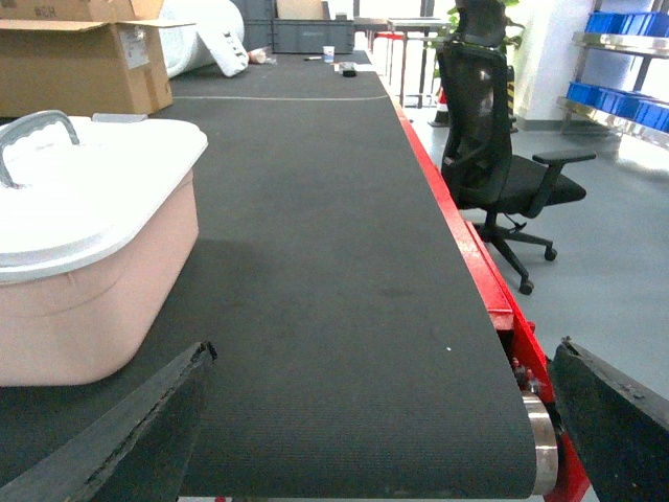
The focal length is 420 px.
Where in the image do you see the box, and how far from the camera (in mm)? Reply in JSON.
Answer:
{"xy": [94, 294], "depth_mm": 317}

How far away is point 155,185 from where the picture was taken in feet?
1.258

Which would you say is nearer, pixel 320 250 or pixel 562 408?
pixel 562 408

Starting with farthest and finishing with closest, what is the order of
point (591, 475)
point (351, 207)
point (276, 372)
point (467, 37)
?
point (467, 37) → point (351, 207) → point (276, 372) → point (591, 475)

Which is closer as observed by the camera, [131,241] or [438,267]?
[131,241]

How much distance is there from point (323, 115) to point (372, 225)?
751 millimetres

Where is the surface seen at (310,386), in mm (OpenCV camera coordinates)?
(-26, 114, 376)

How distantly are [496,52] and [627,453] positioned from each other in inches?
61.52

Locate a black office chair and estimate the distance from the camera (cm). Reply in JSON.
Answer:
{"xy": [491, 156], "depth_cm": 168.4}

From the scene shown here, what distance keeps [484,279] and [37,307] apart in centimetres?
45.3

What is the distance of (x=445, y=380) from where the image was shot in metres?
0.382

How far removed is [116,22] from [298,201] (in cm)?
78.8

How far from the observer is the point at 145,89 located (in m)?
1.239

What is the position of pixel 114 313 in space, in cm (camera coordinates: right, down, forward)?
(-18.5, 4.4, 34.4)

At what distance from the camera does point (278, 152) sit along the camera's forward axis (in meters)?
0.963

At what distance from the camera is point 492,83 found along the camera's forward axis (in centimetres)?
146.1

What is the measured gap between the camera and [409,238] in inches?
24.04

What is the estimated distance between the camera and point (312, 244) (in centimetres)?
59.5

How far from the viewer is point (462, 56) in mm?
1570
